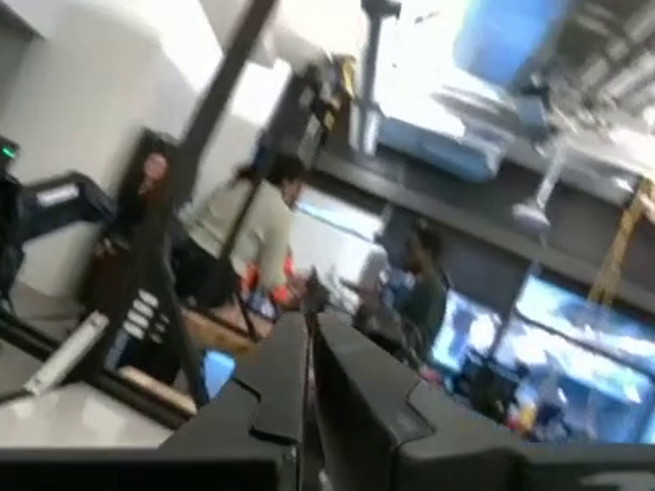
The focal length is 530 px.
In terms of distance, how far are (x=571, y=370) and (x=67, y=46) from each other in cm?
497.3

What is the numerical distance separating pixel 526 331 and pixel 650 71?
2.409m

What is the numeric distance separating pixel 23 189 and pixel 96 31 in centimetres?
371.8

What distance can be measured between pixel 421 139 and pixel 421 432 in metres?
4.821

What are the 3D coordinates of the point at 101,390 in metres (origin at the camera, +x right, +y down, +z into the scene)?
(-0.349, 0.224, 0.778)

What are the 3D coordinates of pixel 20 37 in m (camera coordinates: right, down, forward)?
(-2.358, -1.600, 3.831)

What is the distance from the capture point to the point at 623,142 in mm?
3864

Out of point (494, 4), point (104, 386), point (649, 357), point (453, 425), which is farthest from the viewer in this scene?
point (649, 357)

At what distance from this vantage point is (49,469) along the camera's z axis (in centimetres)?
3.3

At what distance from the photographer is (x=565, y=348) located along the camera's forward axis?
4.819 m

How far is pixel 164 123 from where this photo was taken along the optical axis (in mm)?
4181

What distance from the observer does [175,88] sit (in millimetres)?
4242

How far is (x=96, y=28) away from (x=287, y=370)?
4.569m

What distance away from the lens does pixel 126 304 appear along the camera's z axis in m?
0.789

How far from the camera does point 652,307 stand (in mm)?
4847

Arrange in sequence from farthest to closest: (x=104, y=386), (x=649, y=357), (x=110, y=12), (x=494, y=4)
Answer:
1. (x=649, y=357)
2. (x=110, y=12)
3. (x=494, y=4)
4. (x=104, y=386)

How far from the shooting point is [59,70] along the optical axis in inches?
152.41

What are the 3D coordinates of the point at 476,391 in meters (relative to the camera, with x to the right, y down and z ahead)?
(1.278, 1.274, 4.719)

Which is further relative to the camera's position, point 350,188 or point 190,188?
point 350,188

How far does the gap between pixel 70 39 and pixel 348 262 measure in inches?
116.80

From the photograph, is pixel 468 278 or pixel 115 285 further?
pixel 468 278

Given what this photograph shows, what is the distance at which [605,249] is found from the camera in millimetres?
4879

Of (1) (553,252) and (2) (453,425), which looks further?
(1) (553,252)
